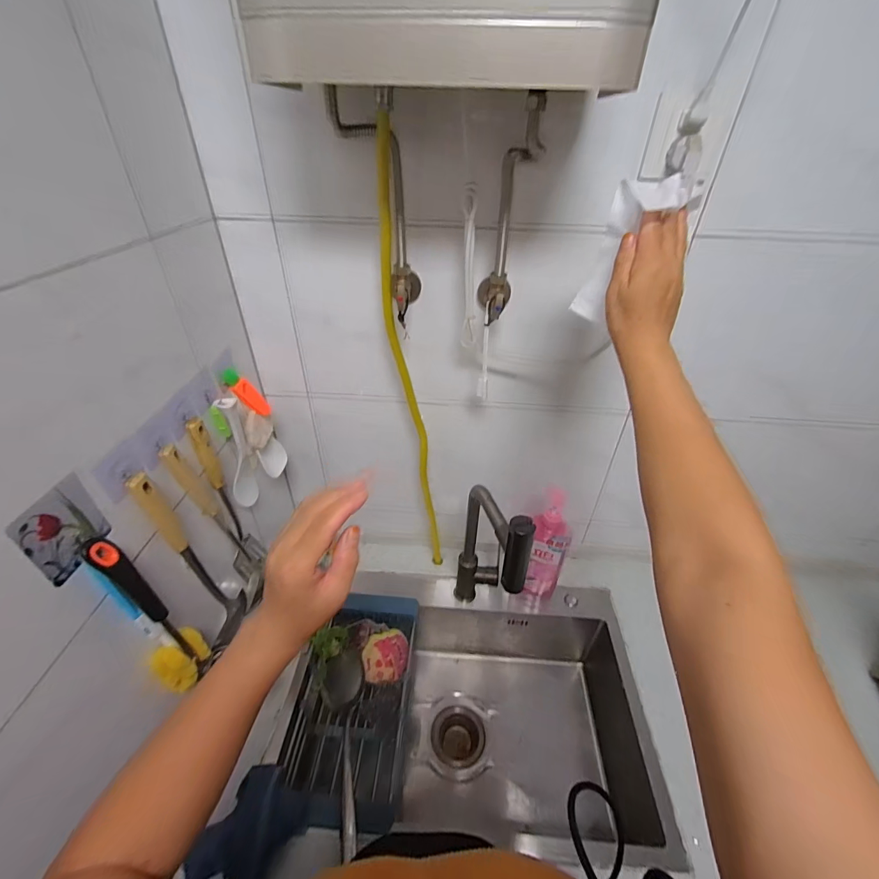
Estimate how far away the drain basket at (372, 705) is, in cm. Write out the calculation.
Opposite edges: (355, 593), (333, 829)
Actual span ≈ 45.6 cm
Span in pixels = √((355 - 333)² + (829 - 593)²) = 237 px
Focal length ≈ 410 px
Distance from the camera = focal length · actual span / span in pixels = 410 · 45.6 / 237 = 78.9 cm
